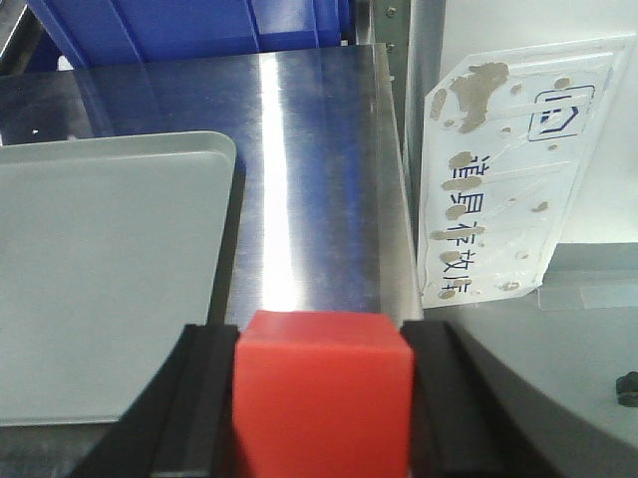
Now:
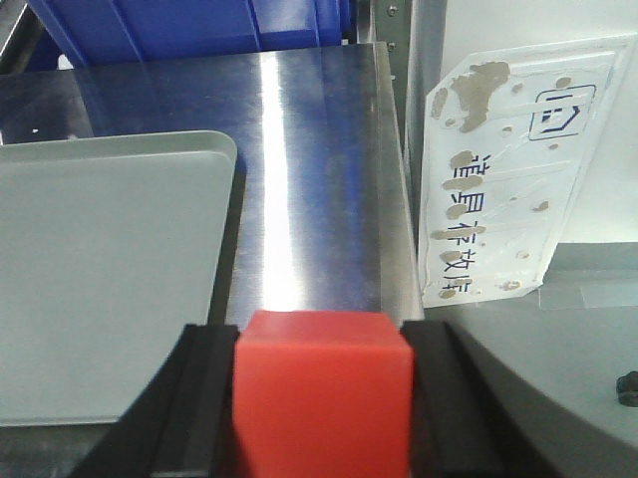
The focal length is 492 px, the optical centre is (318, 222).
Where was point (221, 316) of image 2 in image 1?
[221, 316]
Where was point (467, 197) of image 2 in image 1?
[466, 198]
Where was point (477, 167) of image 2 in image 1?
[476, 168]
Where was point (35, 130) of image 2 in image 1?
[35, 131]
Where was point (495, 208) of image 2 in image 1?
[495, 209]
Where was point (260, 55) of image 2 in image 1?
[260, 56]
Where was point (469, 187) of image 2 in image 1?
[468, 188]
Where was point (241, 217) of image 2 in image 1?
[241, 217]
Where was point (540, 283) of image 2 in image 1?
[540, 283]
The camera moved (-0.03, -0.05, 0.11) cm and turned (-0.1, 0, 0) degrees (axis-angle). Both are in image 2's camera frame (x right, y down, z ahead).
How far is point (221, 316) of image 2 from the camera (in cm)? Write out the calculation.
Same point in image 1: (221, 316)
Lens distortion: small
Corrected for the turn = (221, 316) rotated by (0.1, 0, 0) degrees = (221, 315)
Disparity in y = 315 - 316 = -1 px, too small to triangulate
Depth by eye ~ 32.3 cm
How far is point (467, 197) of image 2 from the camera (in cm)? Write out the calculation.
Same point in image 1: (466, 198)
Lens distortion: small
Corrected for the turn = (466, 198) rotated by (0.1, 0, 0) degrees = (466, 197)
Disparity in x = 466 - 467 = -1 px, too small to triangulate
Depth by eye ~ 92.5 cm
